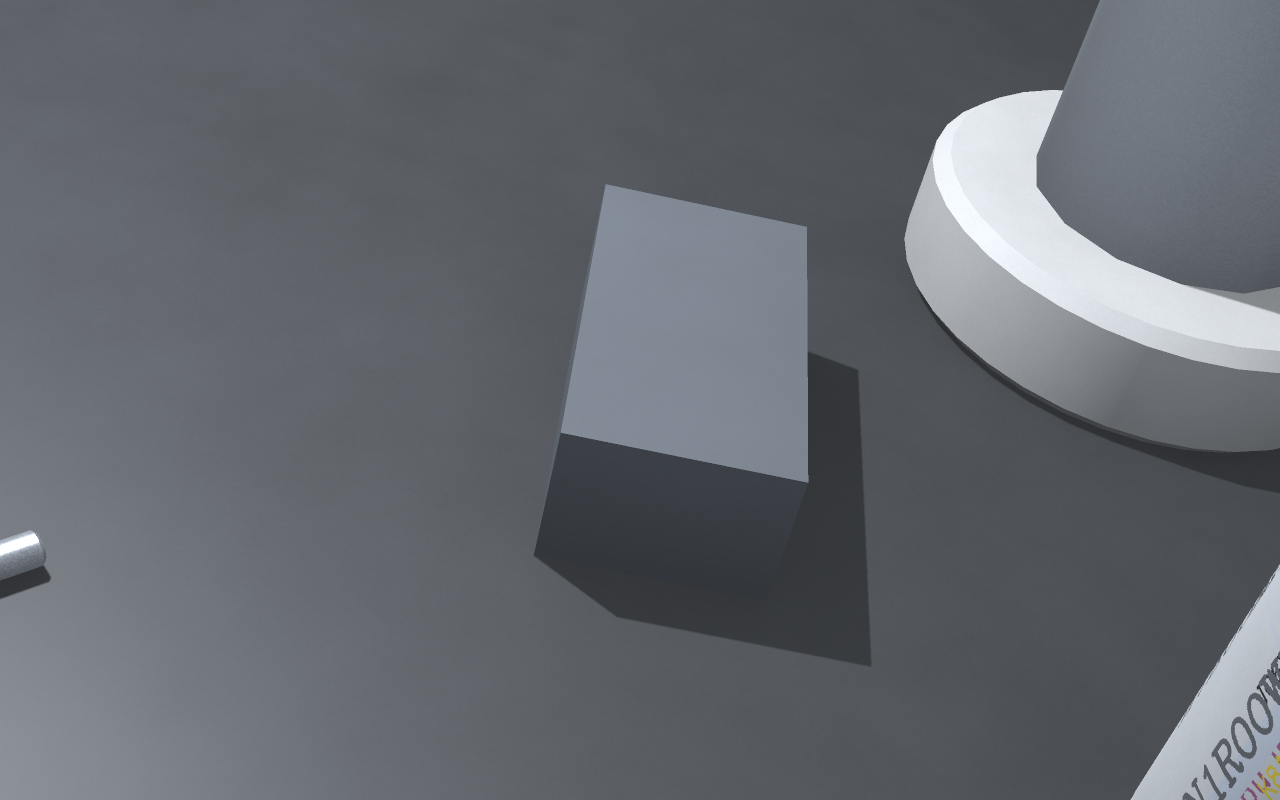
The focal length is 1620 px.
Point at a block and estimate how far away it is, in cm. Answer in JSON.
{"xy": [683, 398], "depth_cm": 34.6}
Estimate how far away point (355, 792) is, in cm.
29.7
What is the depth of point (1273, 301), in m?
0.428
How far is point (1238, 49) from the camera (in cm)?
38.7
